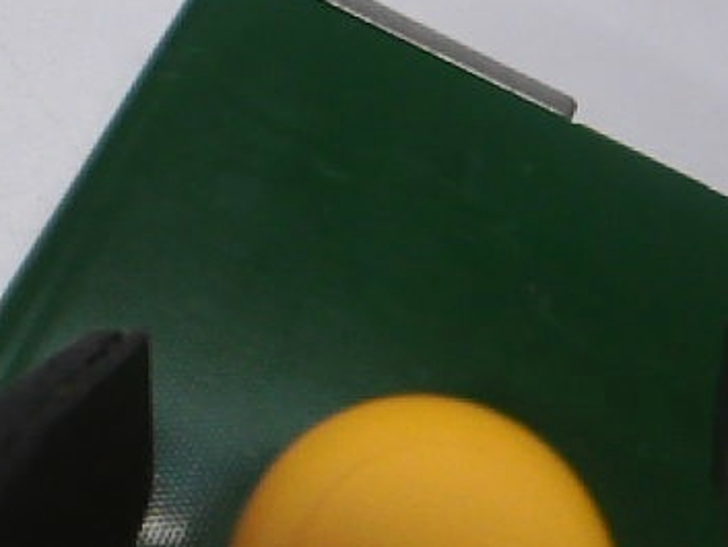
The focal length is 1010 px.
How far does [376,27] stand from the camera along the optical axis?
19.4cm

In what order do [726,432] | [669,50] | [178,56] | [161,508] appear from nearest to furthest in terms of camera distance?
[726,432] → [161,508] → [178,56] → [669,50]

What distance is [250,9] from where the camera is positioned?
19.0cm

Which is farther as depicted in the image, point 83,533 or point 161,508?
point 161,508

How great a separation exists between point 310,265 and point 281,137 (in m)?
0.03

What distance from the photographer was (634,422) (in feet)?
0.60

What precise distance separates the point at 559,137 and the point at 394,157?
0.03 metres

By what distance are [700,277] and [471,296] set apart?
0.153 ft

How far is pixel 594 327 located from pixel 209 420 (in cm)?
7.1

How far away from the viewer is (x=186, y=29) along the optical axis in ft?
0.62

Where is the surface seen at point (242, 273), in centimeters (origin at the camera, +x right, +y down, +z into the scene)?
(-2.1, 0.0, 17.7)

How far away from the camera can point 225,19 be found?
7.44 inches

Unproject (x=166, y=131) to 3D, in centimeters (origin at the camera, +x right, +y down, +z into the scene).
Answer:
(-3.5, -2.5, 18.2)

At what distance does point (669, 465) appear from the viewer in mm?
182

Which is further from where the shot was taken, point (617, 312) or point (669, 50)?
point (669, 50)

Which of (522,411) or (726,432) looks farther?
(522,411)

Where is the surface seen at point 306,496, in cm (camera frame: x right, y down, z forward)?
(-0.6, 2.5, 11.8)

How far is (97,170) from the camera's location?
7.08 inches

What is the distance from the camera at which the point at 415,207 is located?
186 millimetres

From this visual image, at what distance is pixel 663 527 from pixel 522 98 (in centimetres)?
8.3

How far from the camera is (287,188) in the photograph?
0.598ft

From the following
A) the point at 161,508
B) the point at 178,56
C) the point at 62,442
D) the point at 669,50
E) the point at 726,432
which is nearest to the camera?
the point at 62,442

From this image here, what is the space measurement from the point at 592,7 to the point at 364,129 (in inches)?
5.23
